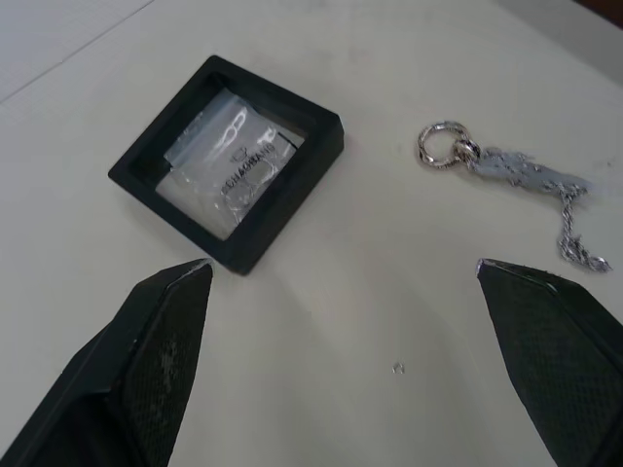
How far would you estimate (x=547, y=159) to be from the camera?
13.8cm

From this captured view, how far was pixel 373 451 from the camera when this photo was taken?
115 mm

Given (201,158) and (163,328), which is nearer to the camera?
(163,328)

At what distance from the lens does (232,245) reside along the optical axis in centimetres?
13.2

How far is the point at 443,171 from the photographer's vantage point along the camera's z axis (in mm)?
145

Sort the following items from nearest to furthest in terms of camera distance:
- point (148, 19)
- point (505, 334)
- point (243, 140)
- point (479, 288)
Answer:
point (505, 334) < point (479, 288) < point (243, 140) < point (148, 19)

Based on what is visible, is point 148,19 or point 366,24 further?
point 148,19

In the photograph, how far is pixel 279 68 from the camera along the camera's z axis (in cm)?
17.9

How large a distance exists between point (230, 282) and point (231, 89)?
82 mm

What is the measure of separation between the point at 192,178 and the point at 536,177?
0.13 metres

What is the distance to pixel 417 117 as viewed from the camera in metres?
0.15

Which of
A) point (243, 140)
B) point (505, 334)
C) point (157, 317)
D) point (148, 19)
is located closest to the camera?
point (157, 317)

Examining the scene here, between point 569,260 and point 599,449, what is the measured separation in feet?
0.26

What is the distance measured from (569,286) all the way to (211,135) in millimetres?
140

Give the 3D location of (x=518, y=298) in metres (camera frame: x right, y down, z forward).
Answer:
(0.045, 0.014, 0.082)

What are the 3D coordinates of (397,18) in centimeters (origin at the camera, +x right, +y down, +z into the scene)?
(4.0, -9.8, 17.4)

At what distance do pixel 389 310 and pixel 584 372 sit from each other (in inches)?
2.77

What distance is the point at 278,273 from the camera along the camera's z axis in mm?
145

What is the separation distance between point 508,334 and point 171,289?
0.239ft

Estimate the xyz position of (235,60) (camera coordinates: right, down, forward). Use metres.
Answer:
(-0.037, -0.084, 0.187)

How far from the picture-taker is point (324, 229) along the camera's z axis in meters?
0.15

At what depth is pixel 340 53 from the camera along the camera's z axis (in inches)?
6.89

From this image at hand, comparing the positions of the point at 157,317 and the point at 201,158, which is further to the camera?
the point at 201,158
